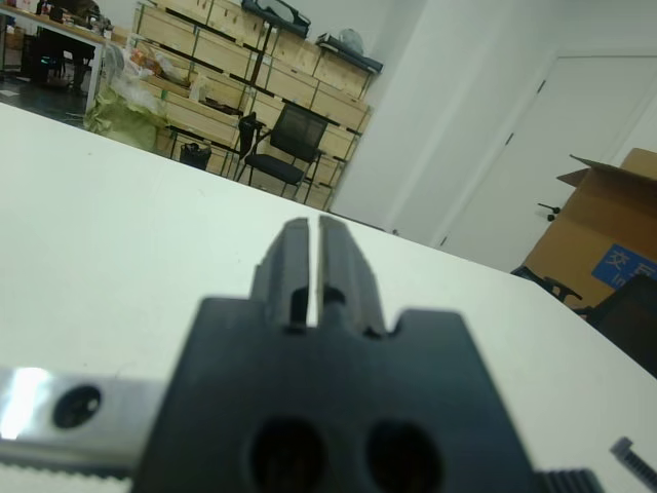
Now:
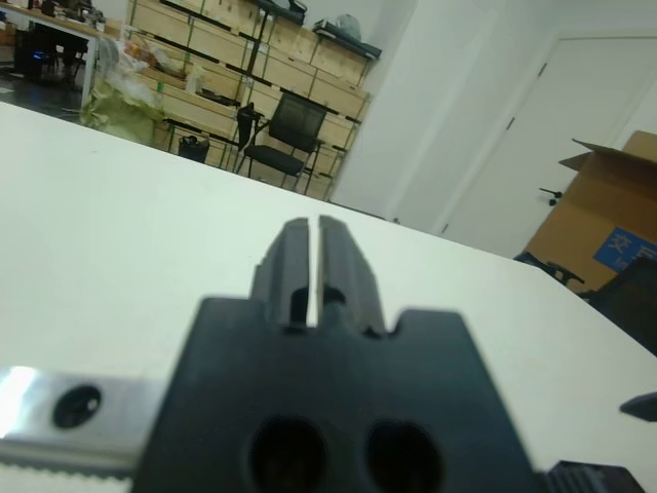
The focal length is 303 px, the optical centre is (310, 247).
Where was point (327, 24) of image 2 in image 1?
[330, 38]
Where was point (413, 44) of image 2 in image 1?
[414, 60]
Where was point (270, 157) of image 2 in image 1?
[271, 166]
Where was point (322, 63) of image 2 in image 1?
[325, 75]
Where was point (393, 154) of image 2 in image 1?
[393, 166]
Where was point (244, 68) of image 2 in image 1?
[248, 78]
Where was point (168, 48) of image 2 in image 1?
[173, 57]
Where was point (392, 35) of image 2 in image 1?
[394, 50]
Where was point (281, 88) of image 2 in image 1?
[283, 99]
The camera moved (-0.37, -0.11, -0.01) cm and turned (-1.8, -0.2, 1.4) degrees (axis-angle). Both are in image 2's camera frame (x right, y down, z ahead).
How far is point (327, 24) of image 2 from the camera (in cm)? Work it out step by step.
In image 1: (330, 38)
Lens distortion: small
Corrected for the turn = (330, 38) rotated by (1.8, 0.2, -1.4) degrees = (326, 23)
Parallax in x = 326 − 327 = -1 px, too small to triangulate
Estimated depth ≈ 252.1 cm
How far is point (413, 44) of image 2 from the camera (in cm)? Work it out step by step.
In image 1: (414, 60)
Lens distortion: small
Corrected for the turn = (414, 60) rotated by (1.8, 0.2, -1.4) degrees = (413, 44)
Parallax in x = 413 − 413 = 0 px, too small to triangulate
Estimated depth ≈ 242.7 cm
